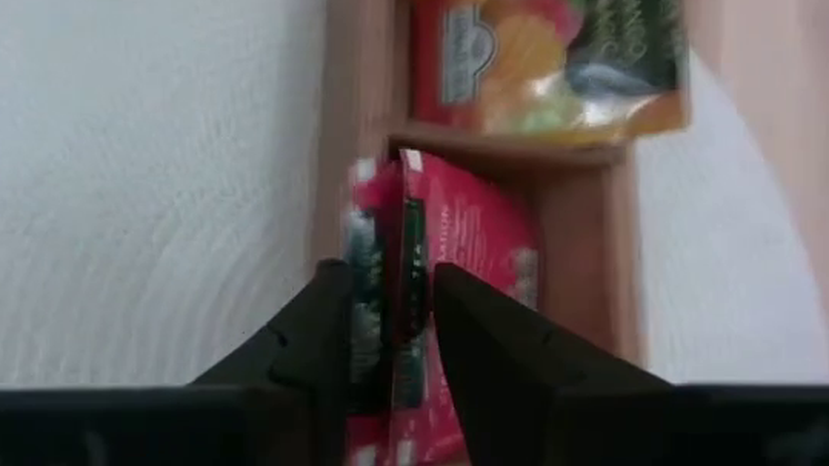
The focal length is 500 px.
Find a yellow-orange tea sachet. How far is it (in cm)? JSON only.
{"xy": [545, 46], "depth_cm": 13.3}
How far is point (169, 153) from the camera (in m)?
0.147
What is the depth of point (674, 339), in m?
0.184
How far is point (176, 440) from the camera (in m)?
0.036
